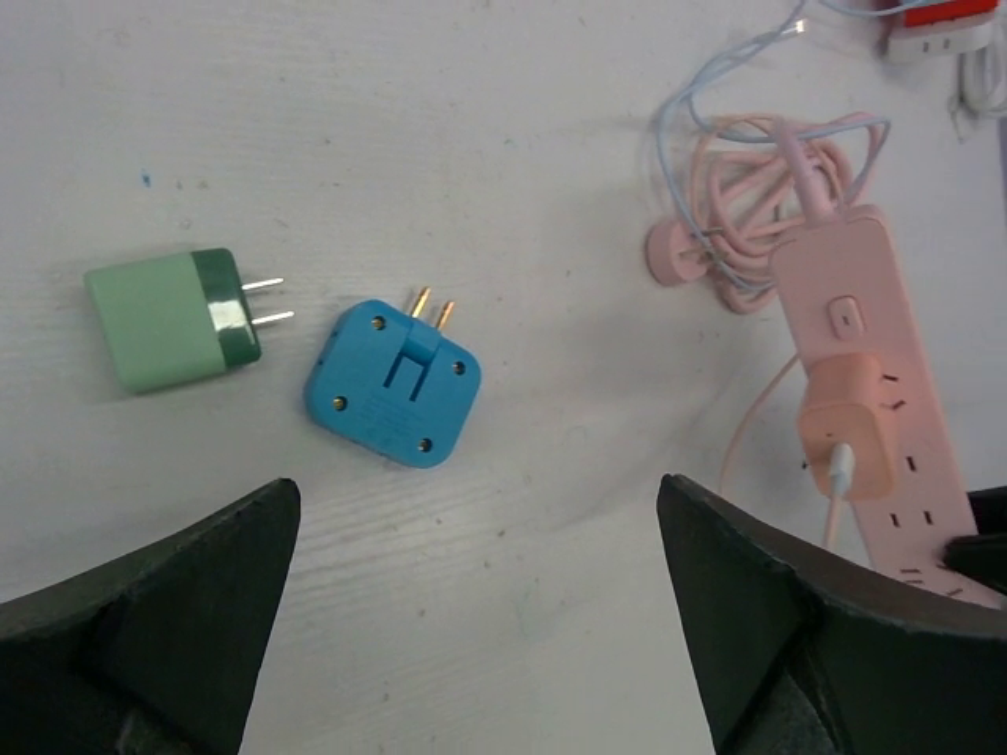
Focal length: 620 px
If the pink power strip and the blue socket adapter were both pushed leftward across the camera's view, which of the pink power strip or the blue socket adapter would be in the lead?
Answer:
The blue socket adapter.
After mirroring the image left-to-right, would the blue socket adapter sit to the left or right of the pink power strip?
Answer:
Right.
